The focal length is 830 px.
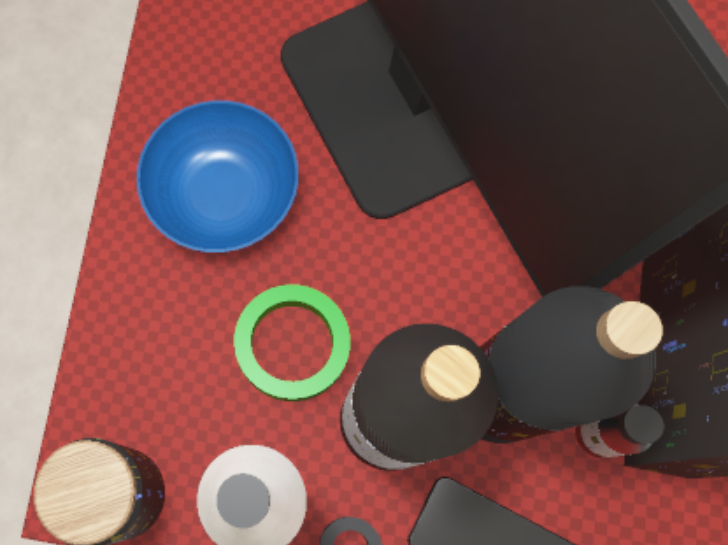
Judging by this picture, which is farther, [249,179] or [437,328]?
[249,179]

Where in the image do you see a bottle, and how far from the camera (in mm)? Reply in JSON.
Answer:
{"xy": [251, 502], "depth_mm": 459}

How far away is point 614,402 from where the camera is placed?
1.794 feet

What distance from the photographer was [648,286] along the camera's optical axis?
0.814 meters

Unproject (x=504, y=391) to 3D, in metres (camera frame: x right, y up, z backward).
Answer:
(0.097, -0.085, -0.614)

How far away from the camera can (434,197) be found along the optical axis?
83.4 centimetres

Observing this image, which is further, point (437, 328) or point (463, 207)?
point (463, 207)

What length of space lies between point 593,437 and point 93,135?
123.1 centimetres

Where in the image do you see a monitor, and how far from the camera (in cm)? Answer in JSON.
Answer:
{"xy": [523, 67], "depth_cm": 58.4}

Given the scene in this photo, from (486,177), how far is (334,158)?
6.80 inches

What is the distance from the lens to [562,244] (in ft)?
2.139

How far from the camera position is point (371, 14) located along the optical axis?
2.875 feet

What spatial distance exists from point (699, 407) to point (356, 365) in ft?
0.920

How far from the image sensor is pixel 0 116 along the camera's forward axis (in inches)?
64.26

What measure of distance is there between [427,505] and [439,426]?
0.263 meters

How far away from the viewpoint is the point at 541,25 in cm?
54.1

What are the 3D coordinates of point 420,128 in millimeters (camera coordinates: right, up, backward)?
(53, 142, -847)

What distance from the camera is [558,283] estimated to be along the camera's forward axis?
688 mm
